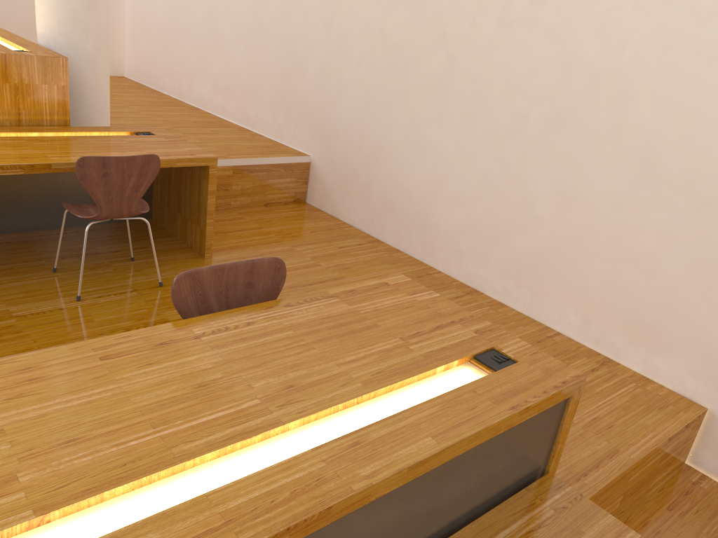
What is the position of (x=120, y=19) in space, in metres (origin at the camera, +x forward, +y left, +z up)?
(7.00, 2.69, 2.81)

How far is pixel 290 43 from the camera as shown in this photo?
15.8 ft

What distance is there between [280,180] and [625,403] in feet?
9.60

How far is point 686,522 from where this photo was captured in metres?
2.59

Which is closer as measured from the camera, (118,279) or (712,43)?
(712,43)

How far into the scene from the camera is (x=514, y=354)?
1788 millimetres

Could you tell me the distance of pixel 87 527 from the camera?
1045mm

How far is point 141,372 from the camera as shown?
56.8 inches

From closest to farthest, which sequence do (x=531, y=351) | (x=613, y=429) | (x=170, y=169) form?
1. (x=531, y=351)
2. (x=613, y=429)
3. (x=170, y=169)

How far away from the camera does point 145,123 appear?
16.5 feet

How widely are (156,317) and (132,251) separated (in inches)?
26.4

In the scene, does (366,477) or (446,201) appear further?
(446,201)

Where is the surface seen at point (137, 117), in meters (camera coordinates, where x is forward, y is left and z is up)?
(5.23, 1.86, 1.28)

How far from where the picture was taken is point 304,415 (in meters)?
1.38

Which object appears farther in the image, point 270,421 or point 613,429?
point 613,429

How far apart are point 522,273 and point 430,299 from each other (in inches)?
63.9

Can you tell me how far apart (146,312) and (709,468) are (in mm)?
2743

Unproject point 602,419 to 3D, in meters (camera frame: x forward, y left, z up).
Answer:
(2.65, -1.04, -0.64)

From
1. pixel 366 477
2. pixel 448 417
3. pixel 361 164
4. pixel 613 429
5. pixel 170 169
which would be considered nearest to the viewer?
pixel 366 477

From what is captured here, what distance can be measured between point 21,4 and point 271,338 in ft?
20.8

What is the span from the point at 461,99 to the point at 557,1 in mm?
755

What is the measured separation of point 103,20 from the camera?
155 inches

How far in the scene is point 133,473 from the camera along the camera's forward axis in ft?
3.75
